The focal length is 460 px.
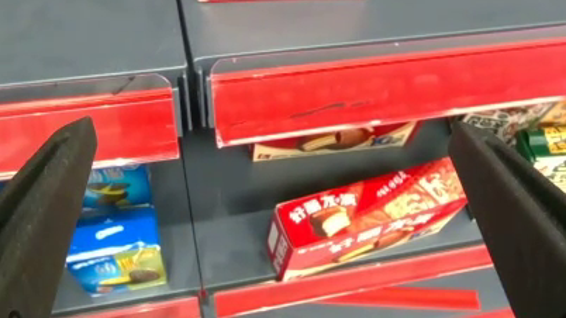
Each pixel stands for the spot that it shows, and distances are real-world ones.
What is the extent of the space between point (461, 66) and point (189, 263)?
0.445 meters

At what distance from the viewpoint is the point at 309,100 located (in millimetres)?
251

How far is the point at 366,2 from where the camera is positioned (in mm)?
271

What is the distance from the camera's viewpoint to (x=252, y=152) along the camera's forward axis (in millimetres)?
677

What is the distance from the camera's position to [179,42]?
236mm

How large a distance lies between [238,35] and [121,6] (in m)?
0.067

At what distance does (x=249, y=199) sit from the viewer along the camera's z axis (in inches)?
25.92

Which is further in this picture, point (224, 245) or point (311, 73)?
point (224, 245)

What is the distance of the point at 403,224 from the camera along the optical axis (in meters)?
0.579

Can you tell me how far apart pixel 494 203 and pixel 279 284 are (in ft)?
1.722

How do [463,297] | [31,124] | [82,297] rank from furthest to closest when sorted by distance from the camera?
[463,297], [82,297], [31,124]

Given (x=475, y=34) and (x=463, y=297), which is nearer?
(x=475, y=34)

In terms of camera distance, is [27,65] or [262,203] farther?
[262,203]

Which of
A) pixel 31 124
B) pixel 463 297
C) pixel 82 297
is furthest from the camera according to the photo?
pixel 463 297

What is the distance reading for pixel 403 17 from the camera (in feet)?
0.877

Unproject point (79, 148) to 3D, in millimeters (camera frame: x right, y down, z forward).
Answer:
(-49, -2, 106)

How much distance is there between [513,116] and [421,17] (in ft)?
1.538

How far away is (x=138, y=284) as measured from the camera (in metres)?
0.548

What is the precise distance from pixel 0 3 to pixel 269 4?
0.147 metres

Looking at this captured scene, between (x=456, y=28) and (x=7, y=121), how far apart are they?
24.3 centimetres

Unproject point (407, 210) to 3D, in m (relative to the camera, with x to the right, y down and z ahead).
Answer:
(0.145, 0.061, 0.559)

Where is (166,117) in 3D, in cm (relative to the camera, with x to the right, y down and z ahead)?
(-5.9, -2.1, 23.0)

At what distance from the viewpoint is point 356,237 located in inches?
21.73
